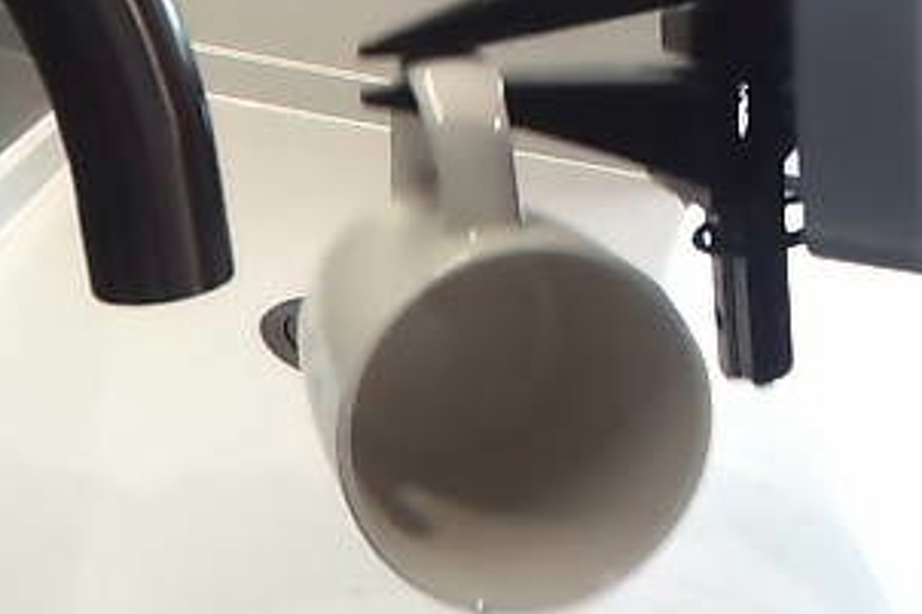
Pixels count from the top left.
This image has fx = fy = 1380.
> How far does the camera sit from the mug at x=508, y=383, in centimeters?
33.7 centimeters
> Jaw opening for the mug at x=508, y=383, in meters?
0.079 meters
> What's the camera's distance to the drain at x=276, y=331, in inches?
36.8 inches
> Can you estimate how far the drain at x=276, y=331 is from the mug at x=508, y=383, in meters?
0.603 meters
